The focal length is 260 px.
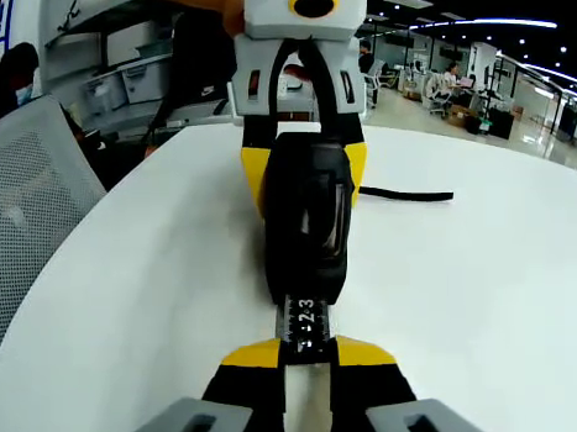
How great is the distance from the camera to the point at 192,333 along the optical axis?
132 millimetres

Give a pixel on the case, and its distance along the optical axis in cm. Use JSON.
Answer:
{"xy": [309, 215], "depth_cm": 12.3}

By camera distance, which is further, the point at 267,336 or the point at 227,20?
the point at 227,20

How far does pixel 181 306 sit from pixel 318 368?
0.296 feet

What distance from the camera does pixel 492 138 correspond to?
325.9 cm

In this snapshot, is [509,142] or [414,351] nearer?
[414,351]

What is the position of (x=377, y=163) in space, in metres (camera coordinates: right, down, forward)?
(0.115, -0.069, 0.321)

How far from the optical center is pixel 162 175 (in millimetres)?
297

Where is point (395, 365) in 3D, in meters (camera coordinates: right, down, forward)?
(0.037, 0.053, 0.075)

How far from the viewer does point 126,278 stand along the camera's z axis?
0.534 feet

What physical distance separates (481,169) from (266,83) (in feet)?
1.206

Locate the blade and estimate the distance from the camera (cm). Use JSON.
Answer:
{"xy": [303, 328], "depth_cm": 12.4}

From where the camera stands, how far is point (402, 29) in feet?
14.827

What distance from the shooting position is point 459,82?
146.44 inches

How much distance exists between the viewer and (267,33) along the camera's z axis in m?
0.135

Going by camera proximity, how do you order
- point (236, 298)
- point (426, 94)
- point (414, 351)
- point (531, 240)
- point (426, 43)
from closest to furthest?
point (414, 351)
point (236, 298)
point (531, 240)
point (426, 94)
point (426, 43)

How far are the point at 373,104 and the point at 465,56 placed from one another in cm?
312.9

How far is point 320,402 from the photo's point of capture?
101 mm

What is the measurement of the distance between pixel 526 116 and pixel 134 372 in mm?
6716
